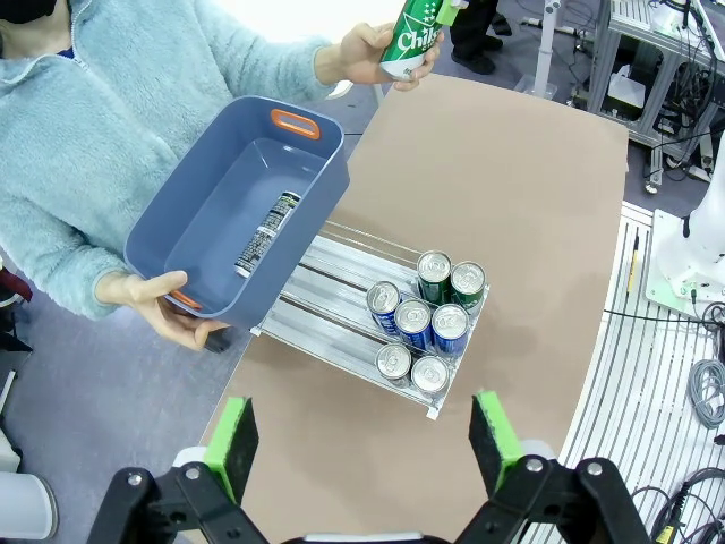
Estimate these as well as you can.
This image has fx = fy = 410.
Can you tell me which is farther away, the point at (543, 324) or the point at (385, 14)?
(1) the point at (543, 324)
(2) the point at (385, 14)
2
How far away from the viewer does the point at (273, 460) sit?
(1) 21.2 centimeters
(2) 30.9 centimeters
(3) 65.8 centimeters
(4) 45.1 centimeters
3
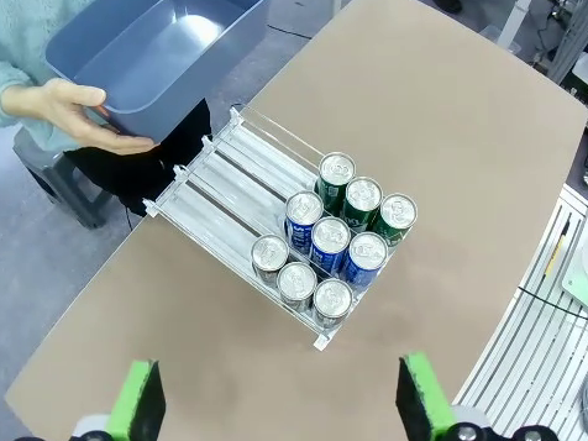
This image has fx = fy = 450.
Can you tell me which is farther away, the point at (518, 195) or the point at (12, 368)?
(1) the point at (518, 195)
(2) the point at (12, 368)
2
How far away from the viewer does the point at (431, 108) sit?
(1) 9.6 centimeters
(2) 82.3 centimeters
(3) 19.7 centimeters
(4) 40.2 centimeters
2
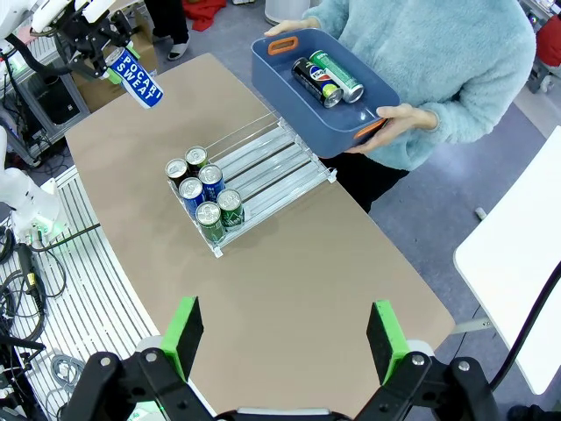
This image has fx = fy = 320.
Can you tell me which is farther away, the point at (460, 311) or the point at (340, 48)?
(1) the point at (460, 311)
(2) the point at (340, 48)
1
How far away from the viewer does the point at (251, 174) sit?
(1) 123.6 centimeters
(2) 83.2 centimeters
2
